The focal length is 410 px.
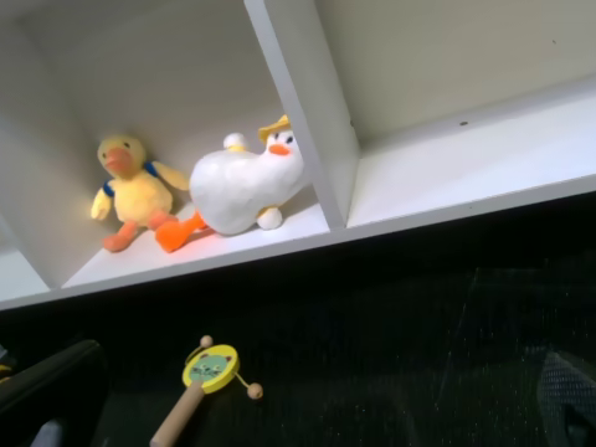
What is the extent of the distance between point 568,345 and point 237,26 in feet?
1.340

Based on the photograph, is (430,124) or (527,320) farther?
(430,124)

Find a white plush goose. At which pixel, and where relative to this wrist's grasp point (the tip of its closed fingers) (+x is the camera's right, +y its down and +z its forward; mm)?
[241,184], offset (-49, -64, 246)

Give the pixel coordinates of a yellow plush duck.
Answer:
[129, 188]

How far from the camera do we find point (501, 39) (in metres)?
0.418

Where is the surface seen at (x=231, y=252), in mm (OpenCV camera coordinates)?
(-57, 25, 351)

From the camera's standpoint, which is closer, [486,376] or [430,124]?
[486,376]

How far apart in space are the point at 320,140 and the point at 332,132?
0.045m

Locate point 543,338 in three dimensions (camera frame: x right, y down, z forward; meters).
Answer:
(0.168, 0.079, 0.274)

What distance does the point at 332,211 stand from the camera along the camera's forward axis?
31.4 cm

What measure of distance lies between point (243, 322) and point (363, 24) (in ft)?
1.102

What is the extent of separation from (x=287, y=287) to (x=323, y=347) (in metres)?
0.107

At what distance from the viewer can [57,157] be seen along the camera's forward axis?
1.510 ft

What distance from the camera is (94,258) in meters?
0.457

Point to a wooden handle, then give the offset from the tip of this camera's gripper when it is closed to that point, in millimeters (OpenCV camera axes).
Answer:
[179,415], offset (-93, 117, 214)

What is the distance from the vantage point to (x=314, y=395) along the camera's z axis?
30.3 cm

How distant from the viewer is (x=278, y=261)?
490 millimetres

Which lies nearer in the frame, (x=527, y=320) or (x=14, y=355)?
(x=527, y=320)

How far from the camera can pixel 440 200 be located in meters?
0.301

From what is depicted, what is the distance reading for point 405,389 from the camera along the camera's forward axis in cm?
28.0
